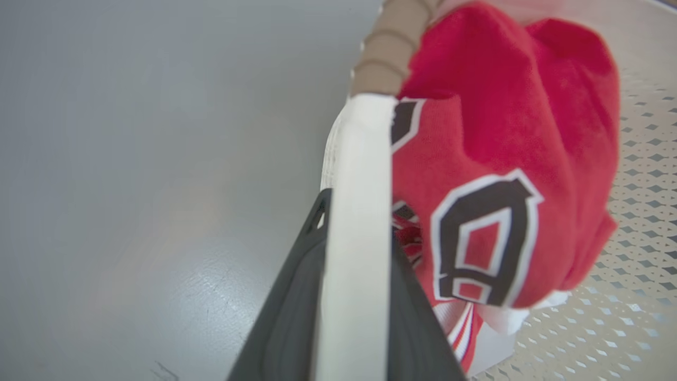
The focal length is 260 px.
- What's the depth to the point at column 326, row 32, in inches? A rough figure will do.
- The camera is 7in from the point at column 326, row 32.
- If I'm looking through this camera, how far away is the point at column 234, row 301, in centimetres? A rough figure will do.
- That's 21cm.
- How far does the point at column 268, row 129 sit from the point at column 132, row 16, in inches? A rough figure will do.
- About 4in apart.
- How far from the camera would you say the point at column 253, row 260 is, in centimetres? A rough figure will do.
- Looks like 21cm.
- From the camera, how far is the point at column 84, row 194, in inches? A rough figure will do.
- Around 7in.
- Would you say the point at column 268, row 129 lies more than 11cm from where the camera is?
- Yep.
